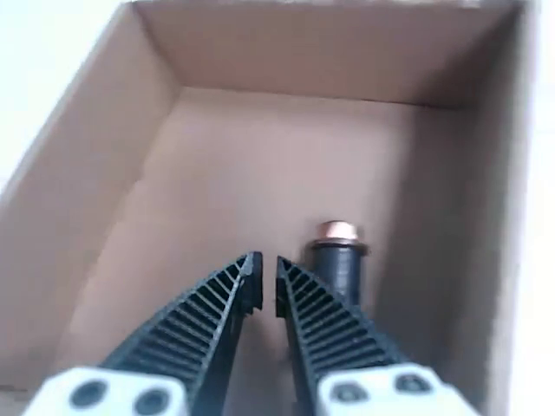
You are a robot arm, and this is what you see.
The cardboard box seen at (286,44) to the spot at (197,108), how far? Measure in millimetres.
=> 64 millimetres
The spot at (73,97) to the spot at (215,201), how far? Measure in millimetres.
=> 70 millimetres
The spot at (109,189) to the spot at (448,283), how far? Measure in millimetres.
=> 150 millimetres
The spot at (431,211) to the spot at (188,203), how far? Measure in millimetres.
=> 107 millimetres
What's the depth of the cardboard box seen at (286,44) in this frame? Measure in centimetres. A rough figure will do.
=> 17 centimetres
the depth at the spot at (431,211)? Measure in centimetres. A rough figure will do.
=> 16 centimetres
